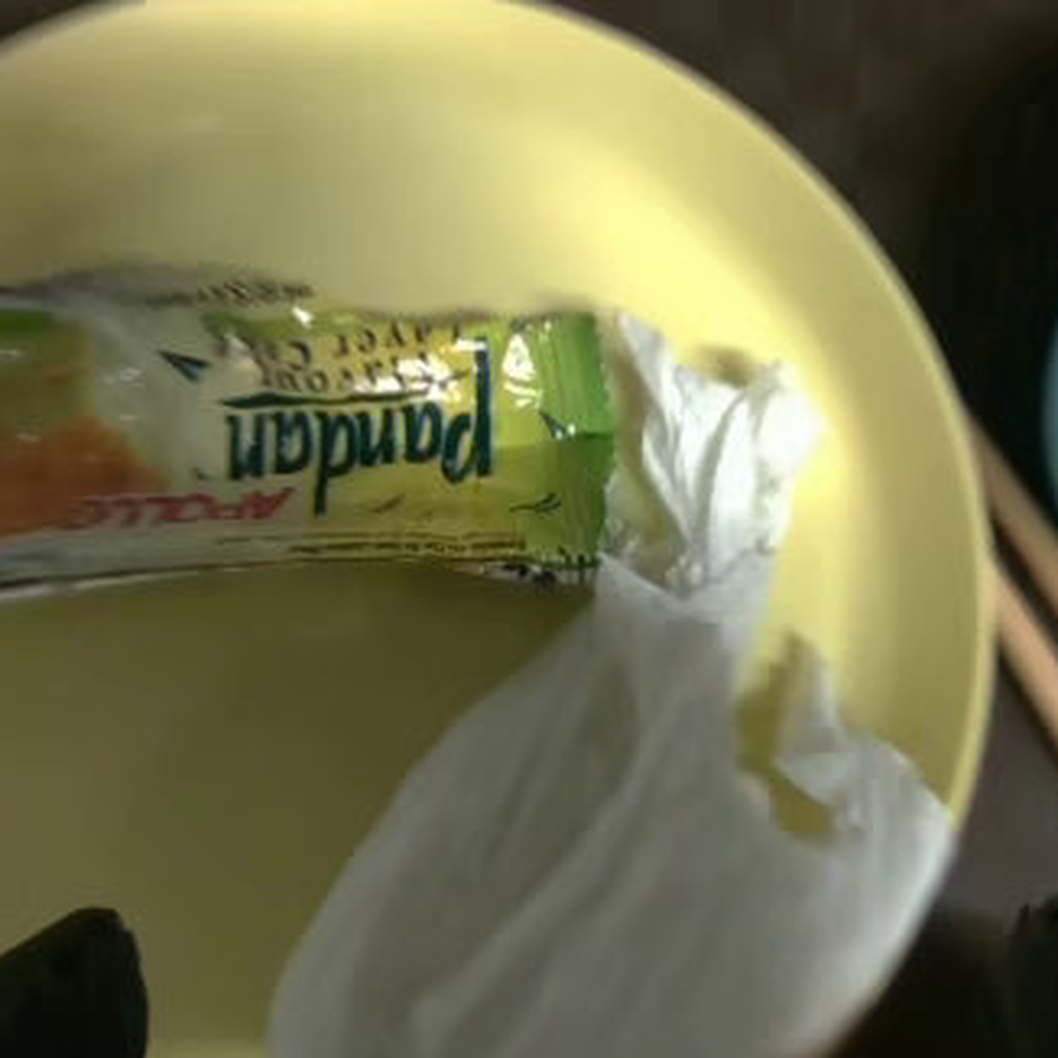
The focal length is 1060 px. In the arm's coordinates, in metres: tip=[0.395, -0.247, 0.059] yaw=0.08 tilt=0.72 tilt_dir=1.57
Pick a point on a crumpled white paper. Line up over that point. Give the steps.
Crumpled white paper: pixel (627, 816)
Spot straight below the gripper: (542, 940)
Gap right in the image ≈ 0.010 m
Gap up in the image ≈ 0.014 m
Image right, in the arm's axes = (cos(yaw), sin(yaw)) = (cos(0.08), sin(0.08)) = (0.997, 0.080)
Image up, in the arm's axes = (-sin(yaw), cos(yaw)) = (-0.080, 0.997)
Move = gap right * image right + gap up * image up = 0.010 * (0.997, 0.080) + 0.014 * (-0.080, 0.997) = (0.009, 0.015) m
Target = tip + move = (0.395, -0.247) + (0.009, 0.015) = (0.404, -0.232) m
Length of the move = sqrt(0.009^2 + 0.015^2) = 0.017 m
Lined up before the move (within 0.02 m)? 0.017 < 0.02, so yes
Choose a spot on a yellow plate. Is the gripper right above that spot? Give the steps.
Yellow plate: pixel (274, 715)
Spot straight below the gripper: (542, 940)
Gap right in the image ≈ -0.040 m
Gap up in the image ≈ 0.030 m
Image right, in the arm's axes = (cos(yaw), sin(yaw)) = (cos(0.08), sin(0.08)) = (0.997, 0.080)
Image up, in the arm's axes = (-sin(yaw), cos(yaw)) = (-0.080, 0.997)
Move = gap right * image right + gap up * image up = -0.040 * (0.997, 0.080) + 0.030 * (-0.080, 0.997) = (-0.042, 0.027) m
Target = tip + move = (0.395, -0.247) + (-0.042, 0.027) = (0.353, -0.220) m
Length of the move = sqrt((-0.042)^2 + 0.027^2) = 0.050 m
Lined up (within 0.02 m)? 0.050 >= 0.02, so no
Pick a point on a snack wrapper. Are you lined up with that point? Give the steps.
Snack wrapper: pixel (111, 472)
Spot straight below the gripper: (542, 940)
Gap right in the image ≈ -0.062 m
Gap up in the image ≈ 0.063 m
Image right, in the arm's axes = (cos(yaw), sin(yaw)) = (cos(0.08), sin(0.08)) = (0.997, 0.080)
Image up, in the arm's axes = (-sin(yaw), cos(yaw)) = (-0.080, 0.997)
Move = gap right * image right + gap up * image up = -0.062 * (0.997, 0.080) + 0.063 * (-0.080, 0.997) = (-0.067, 0.058) m
Target = tip + move = (0.395, -0.247) + (-0.067, 0.058) = (0.328, -0.189) m
Length of the move = sqrt((-0.067)^2 + 0.058^2) = 0.089 m
Lined up (within 0.02 m)? 0.089 >= 0.02, so no
